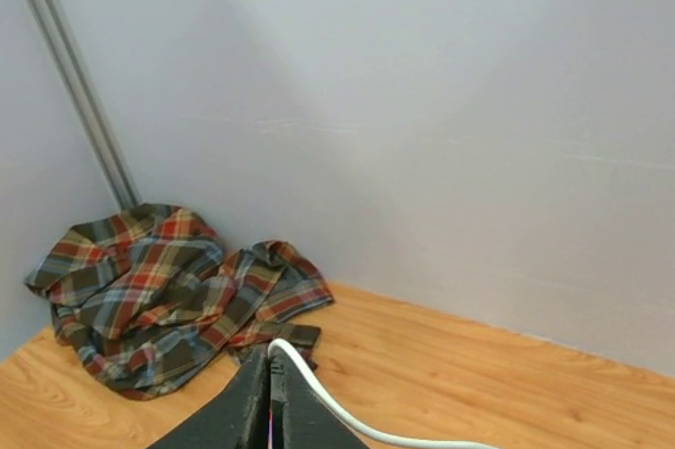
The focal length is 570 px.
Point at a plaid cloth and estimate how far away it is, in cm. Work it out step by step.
Position in the image: (161, 301)
Opposite edges: (53, 325), (303, 259)
Size in pixels = sqrt((303 - 53)**2 + (325 - 259)**2) = 259 px
True size ~ 36.9 cm
Distance = focal length * true size / size in pixels = 570 * 36.9 / 259 = 81.2 cm
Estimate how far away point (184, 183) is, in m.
0.86
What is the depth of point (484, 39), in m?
0.48
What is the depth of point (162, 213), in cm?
89.8
